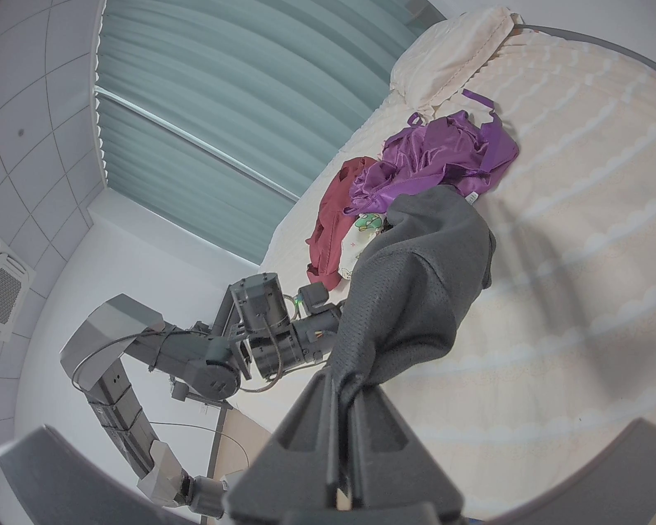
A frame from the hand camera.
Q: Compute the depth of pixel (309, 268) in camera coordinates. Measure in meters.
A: 0.581 meters
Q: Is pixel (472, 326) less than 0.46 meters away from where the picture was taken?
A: Yep
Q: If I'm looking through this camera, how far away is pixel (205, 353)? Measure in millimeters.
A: 235 millimeters
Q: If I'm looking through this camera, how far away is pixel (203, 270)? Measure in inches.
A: 109.1 inches
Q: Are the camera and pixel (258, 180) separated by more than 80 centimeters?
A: Yep
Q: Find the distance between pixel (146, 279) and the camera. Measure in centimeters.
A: 239.2 centimeters
